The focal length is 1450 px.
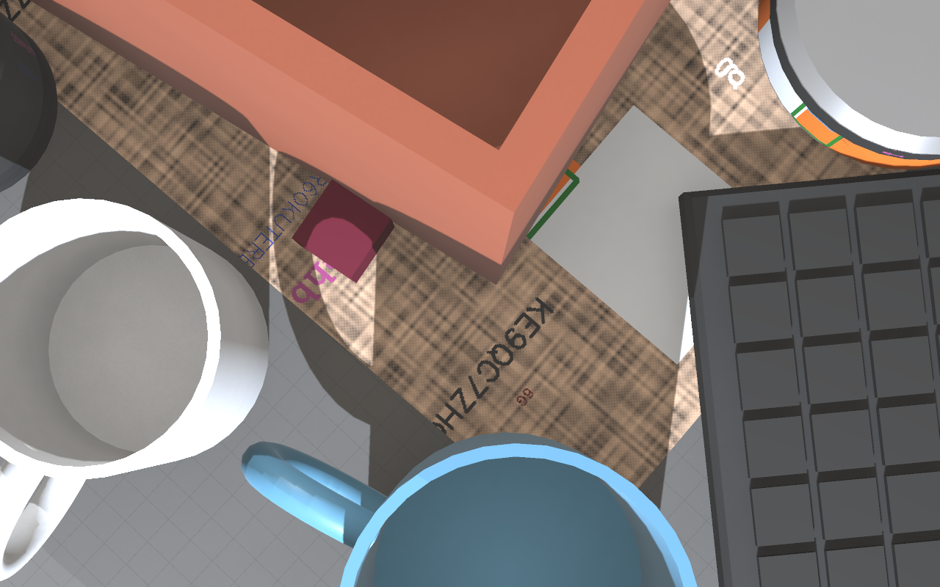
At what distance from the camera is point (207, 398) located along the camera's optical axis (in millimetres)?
343

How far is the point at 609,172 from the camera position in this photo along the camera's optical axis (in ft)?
1.406

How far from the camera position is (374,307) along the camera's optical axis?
1.397 ft

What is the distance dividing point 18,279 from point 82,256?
3.2cm

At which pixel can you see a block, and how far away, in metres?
[344,231], 0.407 metres

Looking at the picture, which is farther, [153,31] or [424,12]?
[424,12]

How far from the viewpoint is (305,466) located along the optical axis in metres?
0.388

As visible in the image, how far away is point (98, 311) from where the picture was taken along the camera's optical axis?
1.384 ft

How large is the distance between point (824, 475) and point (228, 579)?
0.568 ft

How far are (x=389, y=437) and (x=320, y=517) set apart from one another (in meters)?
0.086

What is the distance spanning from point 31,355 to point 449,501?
12.4 cm

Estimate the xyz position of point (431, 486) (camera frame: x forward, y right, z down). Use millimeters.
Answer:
(418, -11, 56)

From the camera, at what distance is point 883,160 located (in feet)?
1.359

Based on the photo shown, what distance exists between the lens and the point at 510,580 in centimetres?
41.6

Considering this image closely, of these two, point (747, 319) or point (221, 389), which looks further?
point (747, 319)

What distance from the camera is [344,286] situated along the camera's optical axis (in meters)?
0.426

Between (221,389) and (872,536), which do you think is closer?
(221,389)

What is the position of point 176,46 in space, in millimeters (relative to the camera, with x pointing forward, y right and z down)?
(319, -65, -54)
